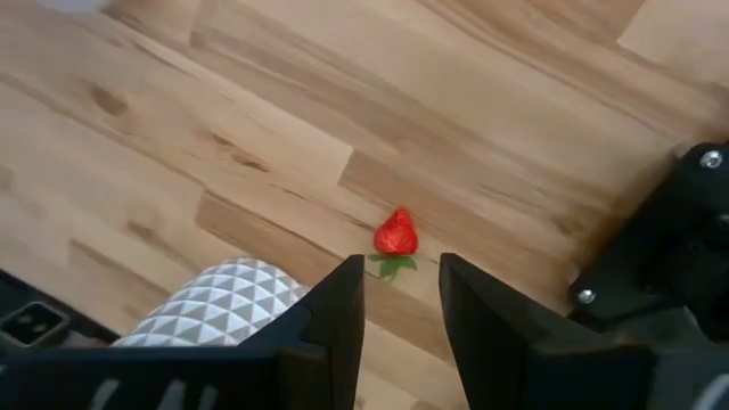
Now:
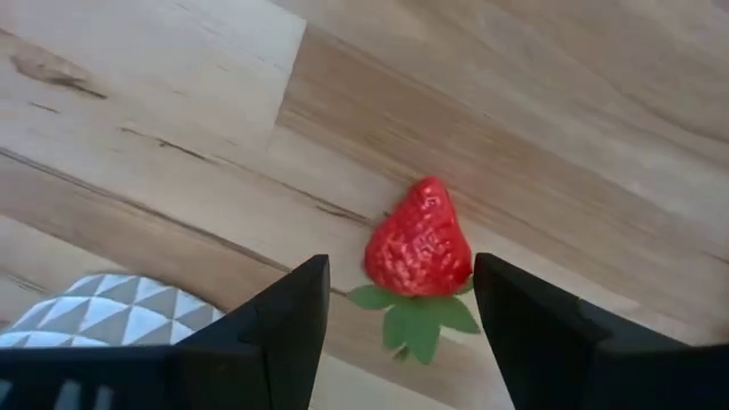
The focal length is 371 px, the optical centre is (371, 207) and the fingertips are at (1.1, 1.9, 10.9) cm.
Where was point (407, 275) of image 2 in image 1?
[390, 247]
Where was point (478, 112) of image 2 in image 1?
[421, 183]
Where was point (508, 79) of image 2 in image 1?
[430, 172]
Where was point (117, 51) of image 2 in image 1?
[278, 154]
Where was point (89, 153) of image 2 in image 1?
[252, 194]
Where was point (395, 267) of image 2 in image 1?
[385, 244]
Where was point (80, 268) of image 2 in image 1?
[226, 255]
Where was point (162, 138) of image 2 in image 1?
[288, 189]
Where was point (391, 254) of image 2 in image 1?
[384, 240]
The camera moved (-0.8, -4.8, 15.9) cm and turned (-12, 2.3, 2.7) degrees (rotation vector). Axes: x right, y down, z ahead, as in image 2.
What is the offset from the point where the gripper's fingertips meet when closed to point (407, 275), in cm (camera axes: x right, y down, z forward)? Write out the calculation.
Same point in image 1: (390, 247)
Lens distortion: small
Corrected for the turn = (390, 247) rotated by (12, -2.3, -2.7) degrees = (375, 168)
Disparity in y = 168 - 275 = -107 px
Pixels from centre = 168 - 207 = -39 px
Depth = (focal length * move down - pixels from centre * move ahead) / disparity = (371 * (-4.8) - (-39) * 15.9) / (-107) = (-1780.8 - (-620.1)) / (-107) = -1160.7 / (-107) = 10.8 cm
Right of the camera = (x - centre x) * depth / focal length = (407 - 371) * 10.8 / 371 = 1.0 cm
Down from the camera = (y - centre y) * depth / focal length = (275 - 207) * 10.8 / 371 = 2.0 cm
From the fingertips = (right, down, depth) - fingertips = (1.0, 2.0, 10.8) - (1.1, 1.9, 10.9) = (-0.1, 0.1, -0.1) cm
If I closed now, would that point be between the fingertips? yes
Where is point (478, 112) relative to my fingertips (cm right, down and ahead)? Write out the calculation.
Same point in image 1: (421, 183)
Lens distortion: small
Corrected for the turn = (421, 183) rotated by (12, -2.3, -2.7) degrees = (404, 101)
Disparity in x = 404 - 478 = -74 px
Pixels from centre = 404 - 371 = 33 px
Depth = (focal length * move right - pixels from centre * move ahead) / disparity = (371 * (-0.8) - 33 * 15.9) / (-74) = (-296.8 - 524.7) / (-74) = -821.5 / (-74) = 11.1 cm
Right of the camera = (x - centre x) * depth / focal length = (478 - 371) * 11.1 / 371 = 3.2 cm
Down from the camera = (y - centre y) * depth / focal length = (112 - 207) * 11.1 / 371 = -2.8 cm
From the fingertips = (right, down, depth) - fingertips = (3.2, -2.8, 11.1) - (1.1, 1.9, 10.9) = (2.1, -4.7, 0.2) cm
If I closed now, would that point be between the fingertips? no
